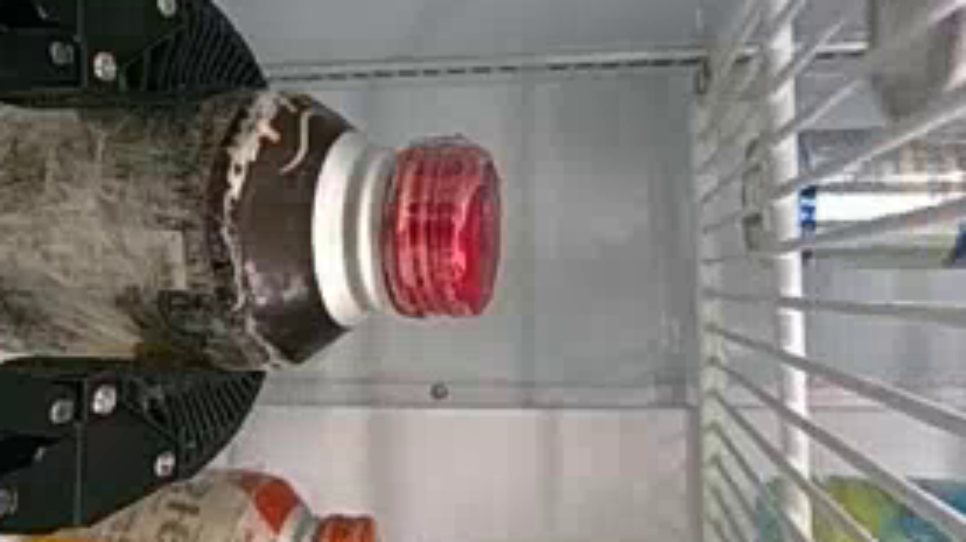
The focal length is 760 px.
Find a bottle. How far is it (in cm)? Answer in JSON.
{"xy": [201, 229], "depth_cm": 13.4}
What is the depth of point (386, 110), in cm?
45.8
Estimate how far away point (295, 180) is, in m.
0.139
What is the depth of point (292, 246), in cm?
13.7
